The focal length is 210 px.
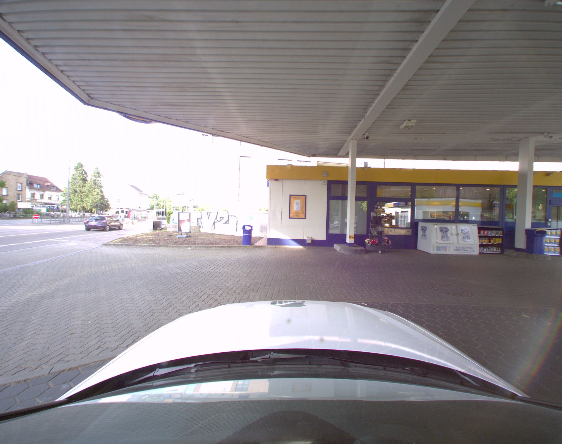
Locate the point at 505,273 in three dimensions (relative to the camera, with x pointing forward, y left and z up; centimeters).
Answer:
(584, -613, -144)

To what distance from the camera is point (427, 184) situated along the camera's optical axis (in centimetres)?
919

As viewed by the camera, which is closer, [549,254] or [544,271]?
[544,271]

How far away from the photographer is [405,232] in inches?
363

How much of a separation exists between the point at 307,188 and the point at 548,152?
37.7 ft

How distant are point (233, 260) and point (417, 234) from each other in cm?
783

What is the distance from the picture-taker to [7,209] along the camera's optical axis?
127ft

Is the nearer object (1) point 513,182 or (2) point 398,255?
(2) point 398,255

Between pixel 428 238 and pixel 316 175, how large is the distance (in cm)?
518

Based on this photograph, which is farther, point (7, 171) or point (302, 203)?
point (7, 171)

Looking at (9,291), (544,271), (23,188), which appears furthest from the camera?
(23,188)

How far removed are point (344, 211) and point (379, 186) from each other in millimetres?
2160

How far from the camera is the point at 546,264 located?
6788 millimetres

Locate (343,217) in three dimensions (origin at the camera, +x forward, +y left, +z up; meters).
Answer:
(9.39, -2.62, 0.13)

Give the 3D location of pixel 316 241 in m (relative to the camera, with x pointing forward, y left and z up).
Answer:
(9.39, -1.42, -0.90)

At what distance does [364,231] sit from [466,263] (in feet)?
11.6

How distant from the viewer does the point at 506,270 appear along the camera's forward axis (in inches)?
239

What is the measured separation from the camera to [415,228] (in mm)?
9218

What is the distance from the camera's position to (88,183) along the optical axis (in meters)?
62.9

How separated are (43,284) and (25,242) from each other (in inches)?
471

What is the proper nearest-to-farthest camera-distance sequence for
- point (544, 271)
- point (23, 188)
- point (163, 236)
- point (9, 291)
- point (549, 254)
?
point (9, 291)
point (544, 271)
point (549, 254)
point (163, 236)
point (23, 188)

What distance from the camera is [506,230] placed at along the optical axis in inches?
359

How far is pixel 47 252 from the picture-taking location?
30.7ft
